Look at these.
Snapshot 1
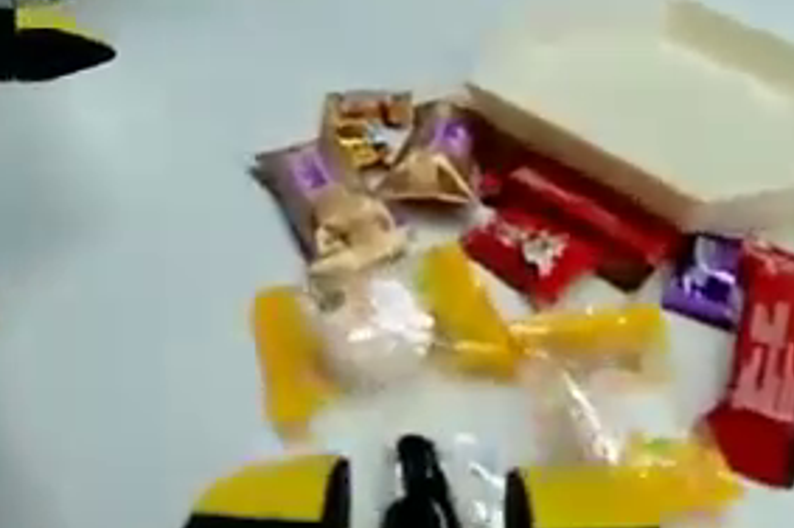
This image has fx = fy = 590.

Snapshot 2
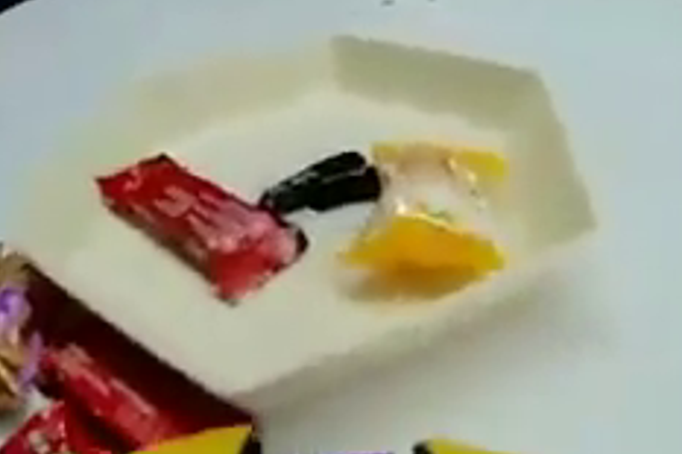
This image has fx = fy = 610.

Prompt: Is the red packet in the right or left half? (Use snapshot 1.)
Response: right

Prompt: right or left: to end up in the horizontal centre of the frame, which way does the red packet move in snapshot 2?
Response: right

